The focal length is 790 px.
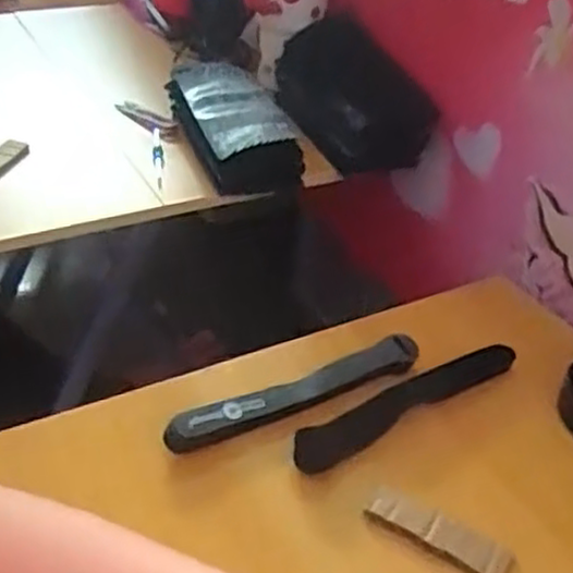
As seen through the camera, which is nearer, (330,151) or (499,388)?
(499,388)

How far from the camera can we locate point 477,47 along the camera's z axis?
0.838 m

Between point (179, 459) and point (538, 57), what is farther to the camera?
point (538, 57)

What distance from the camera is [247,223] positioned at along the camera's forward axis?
996 millimetres

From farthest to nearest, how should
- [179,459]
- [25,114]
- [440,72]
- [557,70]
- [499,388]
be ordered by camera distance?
[25,114] > [440,72] > [557,70] > [499,388] > [179,459]

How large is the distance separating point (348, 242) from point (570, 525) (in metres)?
0.450

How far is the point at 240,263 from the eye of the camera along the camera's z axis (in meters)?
1.019

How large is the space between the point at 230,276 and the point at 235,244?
0.044m

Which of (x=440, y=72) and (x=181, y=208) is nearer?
(x=181, y=208)

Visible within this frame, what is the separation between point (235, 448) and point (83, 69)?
106.4cm

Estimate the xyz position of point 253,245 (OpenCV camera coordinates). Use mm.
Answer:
(-43, -53, 1008)

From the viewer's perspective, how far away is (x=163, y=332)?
1.054 m

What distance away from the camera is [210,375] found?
602mm

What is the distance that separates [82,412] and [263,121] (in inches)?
14.94

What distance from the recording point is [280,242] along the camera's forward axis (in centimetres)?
100.5

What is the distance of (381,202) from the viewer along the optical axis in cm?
95.7

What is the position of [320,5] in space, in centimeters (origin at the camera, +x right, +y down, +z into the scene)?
(4.4, -36.1, 99.8)

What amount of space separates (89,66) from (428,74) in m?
0.699

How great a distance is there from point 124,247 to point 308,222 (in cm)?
23.7

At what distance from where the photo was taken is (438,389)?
596 mm

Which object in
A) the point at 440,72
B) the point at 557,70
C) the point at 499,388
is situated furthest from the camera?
the point at 440,72

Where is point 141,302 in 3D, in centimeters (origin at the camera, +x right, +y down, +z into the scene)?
(-19.2, 2.0, 104.1)

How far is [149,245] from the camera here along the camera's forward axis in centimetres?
100.5
